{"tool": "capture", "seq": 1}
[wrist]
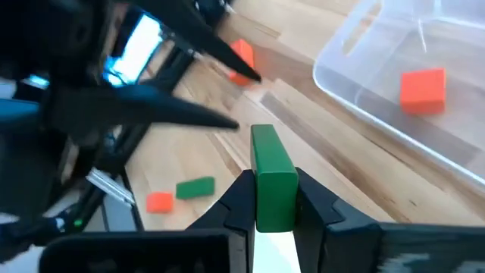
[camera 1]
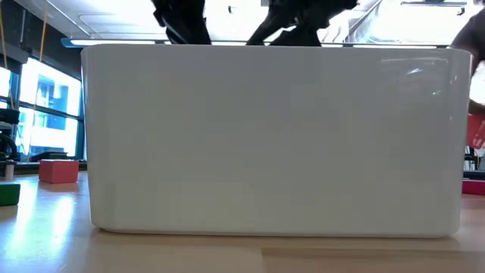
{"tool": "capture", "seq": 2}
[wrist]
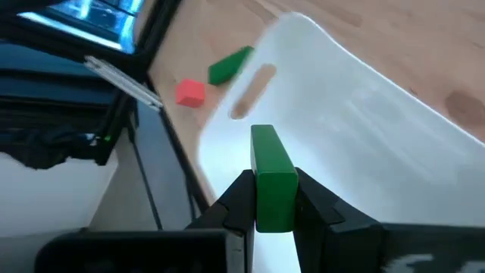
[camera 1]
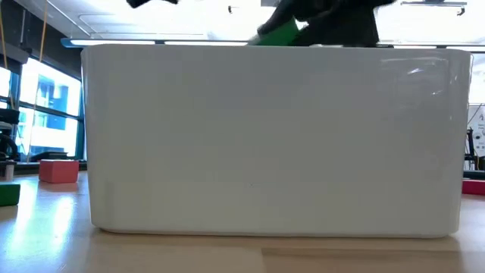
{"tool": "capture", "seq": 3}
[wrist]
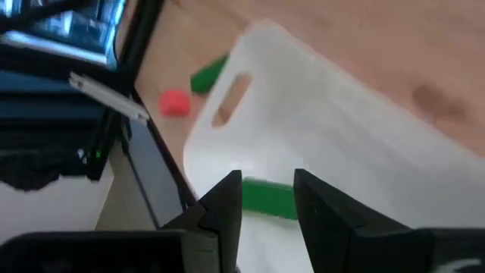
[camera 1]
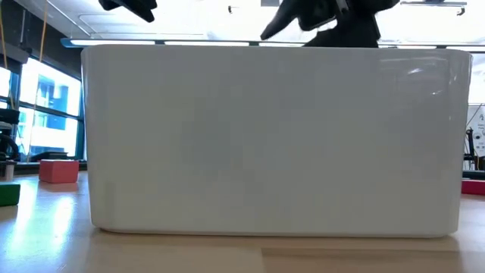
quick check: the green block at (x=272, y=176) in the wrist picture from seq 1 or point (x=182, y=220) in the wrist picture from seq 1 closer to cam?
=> The green block at (x=272, y=176) in the wrist picture from seq 1
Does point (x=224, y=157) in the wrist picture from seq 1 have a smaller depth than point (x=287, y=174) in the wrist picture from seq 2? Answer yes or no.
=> No
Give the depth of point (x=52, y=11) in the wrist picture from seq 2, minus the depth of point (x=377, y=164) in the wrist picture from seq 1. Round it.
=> 15 centimeters
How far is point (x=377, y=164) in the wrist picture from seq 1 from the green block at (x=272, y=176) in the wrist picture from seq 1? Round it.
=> Roughly 20 centimeters
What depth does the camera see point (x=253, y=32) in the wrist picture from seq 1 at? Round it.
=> Roughly 41 centimeters
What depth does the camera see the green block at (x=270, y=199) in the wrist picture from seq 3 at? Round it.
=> Roughly 22 centimeters
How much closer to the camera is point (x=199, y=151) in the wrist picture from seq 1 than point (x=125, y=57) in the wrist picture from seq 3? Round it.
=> 8 centimeters
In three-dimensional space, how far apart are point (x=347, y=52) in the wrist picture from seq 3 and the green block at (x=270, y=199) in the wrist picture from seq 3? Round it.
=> Roughly 14 centimeters
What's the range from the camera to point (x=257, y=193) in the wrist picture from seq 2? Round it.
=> Roughly 9 centimeters
